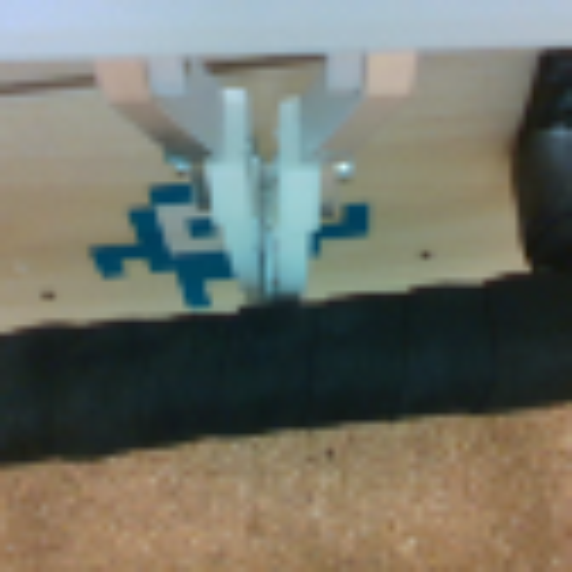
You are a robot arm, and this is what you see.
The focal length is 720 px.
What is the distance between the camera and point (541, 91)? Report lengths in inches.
7.1 in or so.
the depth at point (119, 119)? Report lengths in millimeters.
That's 185 mm.
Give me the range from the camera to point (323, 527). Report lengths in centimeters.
It's roughly 28.8 cm from the lens.
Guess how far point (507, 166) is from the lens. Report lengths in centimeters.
The camera is 21.2 cm from point (507, 166).
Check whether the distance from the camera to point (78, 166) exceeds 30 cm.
nope
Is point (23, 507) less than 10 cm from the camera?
nope
